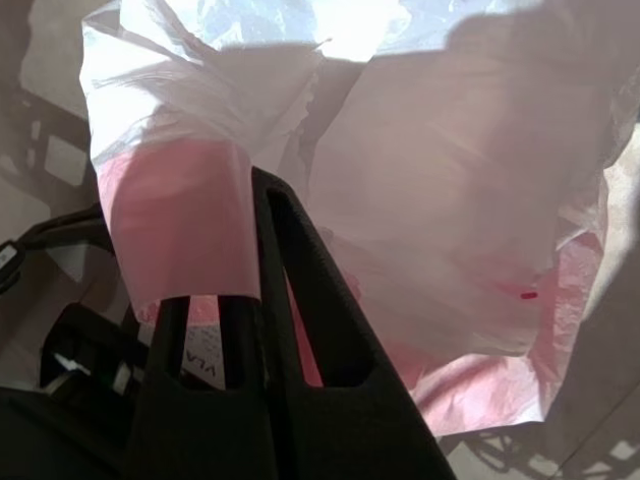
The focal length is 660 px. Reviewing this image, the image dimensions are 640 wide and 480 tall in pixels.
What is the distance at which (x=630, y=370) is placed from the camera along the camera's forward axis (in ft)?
2.403

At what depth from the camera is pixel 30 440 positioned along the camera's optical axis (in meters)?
0.436

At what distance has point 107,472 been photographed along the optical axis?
454 mm

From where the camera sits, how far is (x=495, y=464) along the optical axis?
0.884 metres

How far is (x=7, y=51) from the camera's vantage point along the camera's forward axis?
31.50 inches

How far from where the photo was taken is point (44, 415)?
0.467 meters

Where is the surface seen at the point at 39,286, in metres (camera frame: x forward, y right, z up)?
(0.628, -0.283, -0.048)

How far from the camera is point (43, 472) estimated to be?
42.1 cm

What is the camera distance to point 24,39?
77.8 cm

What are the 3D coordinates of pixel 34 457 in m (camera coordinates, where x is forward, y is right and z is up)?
(0.428, -0.195, -0.150)

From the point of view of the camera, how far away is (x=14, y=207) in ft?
3.183
